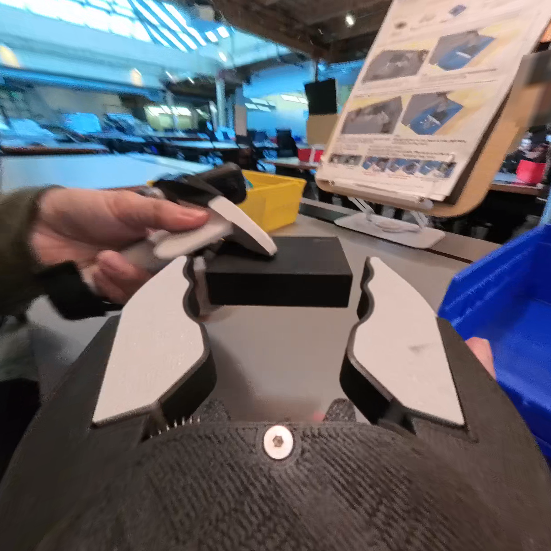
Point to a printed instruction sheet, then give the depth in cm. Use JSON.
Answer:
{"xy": [414, 103], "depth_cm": 46.8}

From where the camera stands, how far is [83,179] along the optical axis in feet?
2.648

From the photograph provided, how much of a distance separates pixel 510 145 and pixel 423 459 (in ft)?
1.714

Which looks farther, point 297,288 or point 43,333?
point 43,333

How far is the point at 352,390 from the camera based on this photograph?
0.075 meters

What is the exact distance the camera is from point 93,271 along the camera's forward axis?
177 mm

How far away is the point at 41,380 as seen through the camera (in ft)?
0.704

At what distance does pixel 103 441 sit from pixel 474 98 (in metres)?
0.612

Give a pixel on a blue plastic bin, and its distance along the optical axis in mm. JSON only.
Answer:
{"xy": [519, 326], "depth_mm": 293}

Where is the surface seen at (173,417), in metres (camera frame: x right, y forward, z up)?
(-0.027, 0.067, -0.037)

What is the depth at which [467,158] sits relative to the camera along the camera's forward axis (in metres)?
0.402

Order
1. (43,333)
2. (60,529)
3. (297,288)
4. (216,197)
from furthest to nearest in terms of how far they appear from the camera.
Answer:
(43,333)
(216,197)
(297,288)
(60,529)

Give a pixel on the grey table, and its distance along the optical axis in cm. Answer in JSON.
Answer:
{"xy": [280, 351], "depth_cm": 25.2}

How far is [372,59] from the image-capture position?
54.3cm

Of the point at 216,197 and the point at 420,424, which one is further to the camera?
the point at 216,197

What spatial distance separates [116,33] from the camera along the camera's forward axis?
178.89 inches

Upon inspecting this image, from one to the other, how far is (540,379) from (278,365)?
243 millimetres

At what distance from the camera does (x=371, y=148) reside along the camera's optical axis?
509 millimetres

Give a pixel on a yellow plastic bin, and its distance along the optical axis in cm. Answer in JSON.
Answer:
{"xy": [273, 198], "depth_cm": 52.1}

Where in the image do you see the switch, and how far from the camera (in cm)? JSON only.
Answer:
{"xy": [278, 275], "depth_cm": 13.9}

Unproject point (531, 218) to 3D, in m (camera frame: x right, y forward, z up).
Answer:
(1.674, 1.589, 0.378)

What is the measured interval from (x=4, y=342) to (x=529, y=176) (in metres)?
2.756
